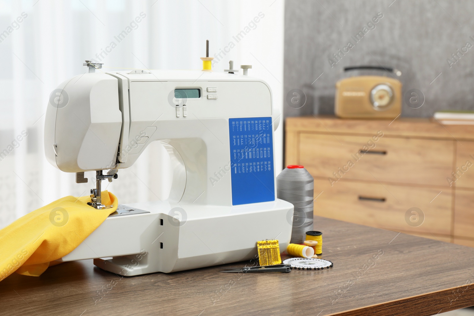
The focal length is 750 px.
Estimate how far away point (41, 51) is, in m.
1.855
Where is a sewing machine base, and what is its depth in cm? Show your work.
Position in the image: (185, 237)
Endpoints: (61, 259), (291, 221)
Size in pixels = √((291 − 61)² + (259 − 221)²) = 233 px
Physical size ≈ 37.8 cm
Distance = focal length × physical size ÷ size in pixels = 750 × 37.8 ÷ 233 = 121.7 cm
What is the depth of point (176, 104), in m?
1.242
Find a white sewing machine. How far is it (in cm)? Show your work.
Position in the image: (200, 159)
Endpoints: (54, 94), (289, 233)
Size in pixels = √((289 − 54)² + (233 − 94)²) = 273 px
Physical size ≈ 45.0 cm
Distance = focal length × physical size ÷ size in pixels = 750 × 45.0 ÷ 273 = 123.6 cm
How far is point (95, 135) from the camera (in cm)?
118.3
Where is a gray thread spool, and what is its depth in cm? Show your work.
Position in the image: (298, 197)
Endpoints: (292, 165), (304, 240)
Size in pixels = √((304 − 292)² + (240 − 165)²) = 76 px
Physical size ≈ 13.9 cm
Distance = focal length × physical size ÷ size in pixels = 750 × 13.9 ÷ 76 = 137.2 cm
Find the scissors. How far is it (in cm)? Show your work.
Position in the image: (260, 269)
Endpoints: (220, 271), (290, 267)
Size in pixels = √((290 − 220)² + (271 − 267)²) = 70 px
Physical size ≈ 11.4 cm
Distance = focal length × physical size ÷ size in pixels = 750 × 11.4 ÷ 70 = 122.1 cm
